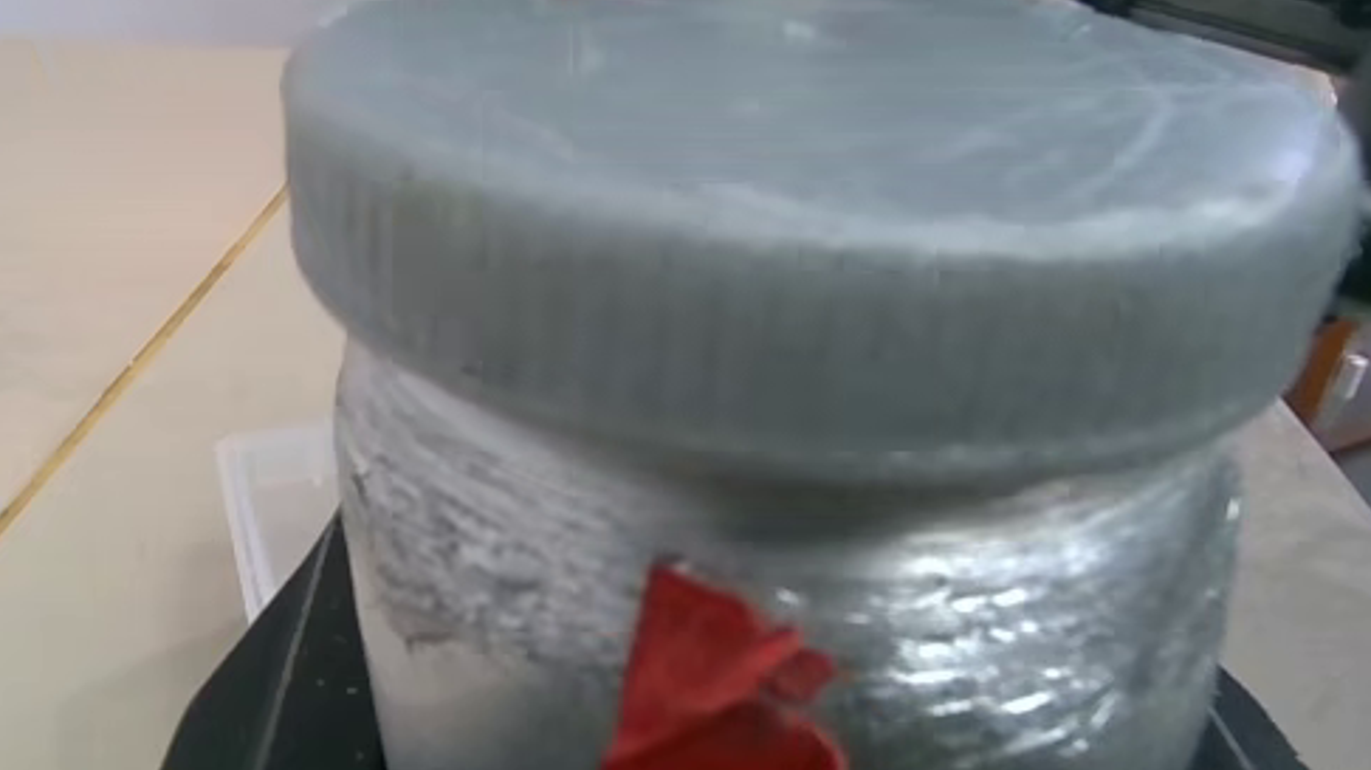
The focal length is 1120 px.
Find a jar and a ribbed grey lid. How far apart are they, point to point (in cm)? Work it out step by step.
Jar: at (870, 300), depth ≈ 4.9 cm
Ribbed grey lid: at (782, 308), depth ≈ 5.0 cm
Offset in the image plane ≈ 0.4 cm
Depth offset = 5.0 − 4.9 = 0.1 cm
Straight-line distance = √(offset in the image plane² + depth offset²) = √(0.4² + 0.1²) = 0.4 cm
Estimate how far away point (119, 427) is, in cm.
31.4
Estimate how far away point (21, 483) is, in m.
0.292
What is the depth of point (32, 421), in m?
0.315
